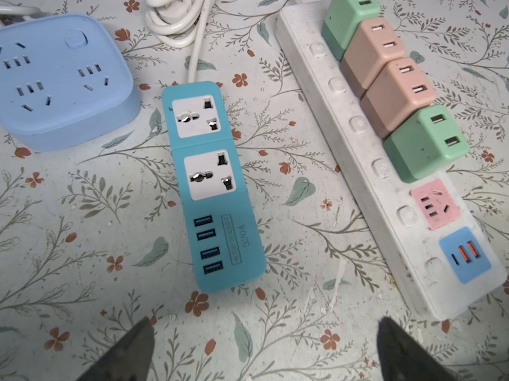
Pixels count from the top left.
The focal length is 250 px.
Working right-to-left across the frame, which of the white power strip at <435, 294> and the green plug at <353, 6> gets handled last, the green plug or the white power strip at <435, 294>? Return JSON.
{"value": "the green plug"}
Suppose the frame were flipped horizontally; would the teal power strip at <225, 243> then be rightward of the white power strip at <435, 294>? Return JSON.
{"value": "yes"}
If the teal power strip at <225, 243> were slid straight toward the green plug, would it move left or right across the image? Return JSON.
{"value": "right"}
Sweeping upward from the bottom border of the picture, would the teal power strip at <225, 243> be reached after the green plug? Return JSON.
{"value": "no"}
